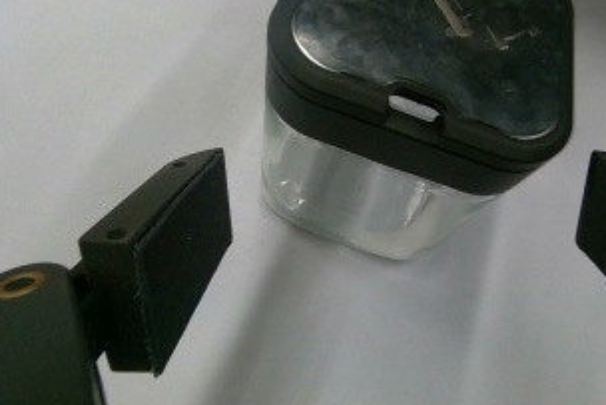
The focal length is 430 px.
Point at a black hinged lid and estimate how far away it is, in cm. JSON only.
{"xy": [421, 38], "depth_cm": 10.2}
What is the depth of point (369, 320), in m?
0.152
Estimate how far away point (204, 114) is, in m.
0.177
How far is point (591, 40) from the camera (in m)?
0.256
